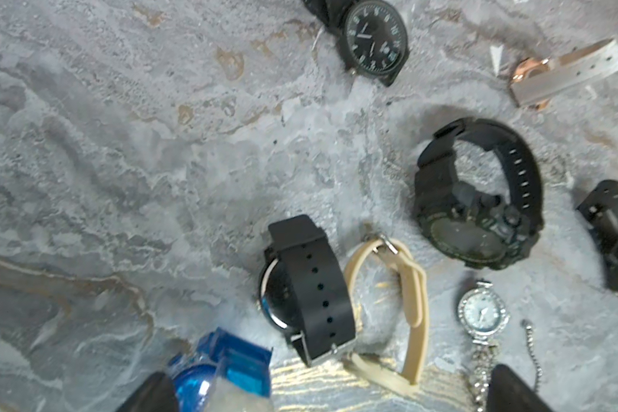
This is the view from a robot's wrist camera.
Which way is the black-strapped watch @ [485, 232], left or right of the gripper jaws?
right

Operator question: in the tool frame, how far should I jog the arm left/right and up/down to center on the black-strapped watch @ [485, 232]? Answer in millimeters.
73 right / 25 down

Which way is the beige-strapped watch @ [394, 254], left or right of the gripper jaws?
right

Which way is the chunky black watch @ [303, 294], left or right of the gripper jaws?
left

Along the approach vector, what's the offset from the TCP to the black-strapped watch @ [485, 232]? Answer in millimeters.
91

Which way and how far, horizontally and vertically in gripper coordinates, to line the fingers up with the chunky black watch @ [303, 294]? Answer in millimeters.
11 left / 23 down

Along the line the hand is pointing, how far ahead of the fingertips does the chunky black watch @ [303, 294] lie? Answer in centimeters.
5.1

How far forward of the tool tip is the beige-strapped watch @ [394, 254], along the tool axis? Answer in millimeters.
95

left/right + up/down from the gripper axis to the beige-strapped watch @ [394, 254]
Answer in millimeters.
32 right / 41 down

